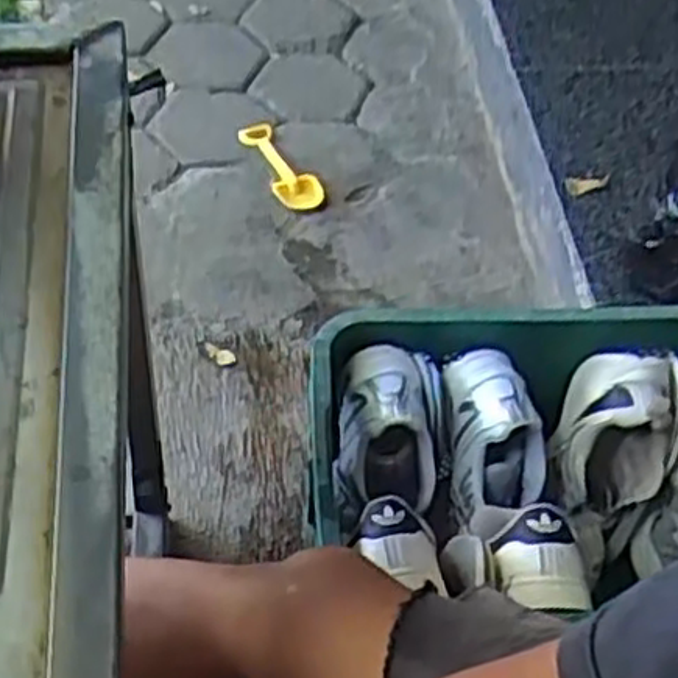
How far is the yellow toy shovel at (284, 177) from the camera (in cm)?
168.5
